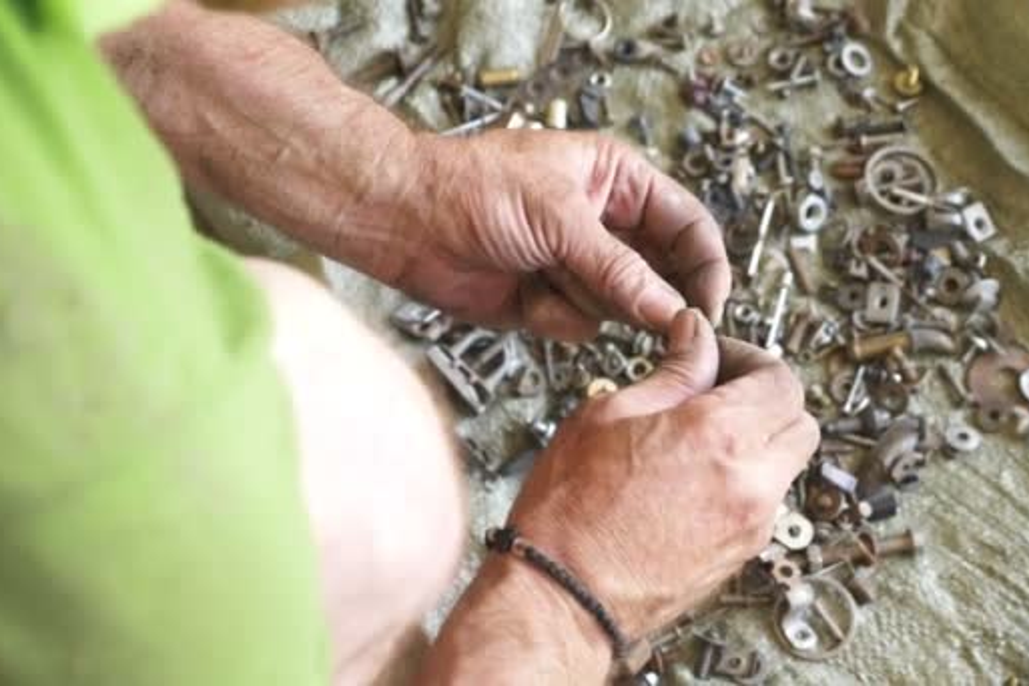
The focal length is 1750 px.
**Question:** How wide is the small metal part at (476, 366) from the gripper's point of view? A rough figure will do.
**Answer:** Looks like 3 cm.

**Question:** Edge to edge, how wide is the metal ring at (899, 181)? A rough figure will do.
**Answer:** 4 cm wide.

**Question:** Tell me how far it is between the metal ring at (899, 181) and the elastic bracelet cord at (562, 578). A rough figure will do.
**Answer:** Best guess: 38 cm.

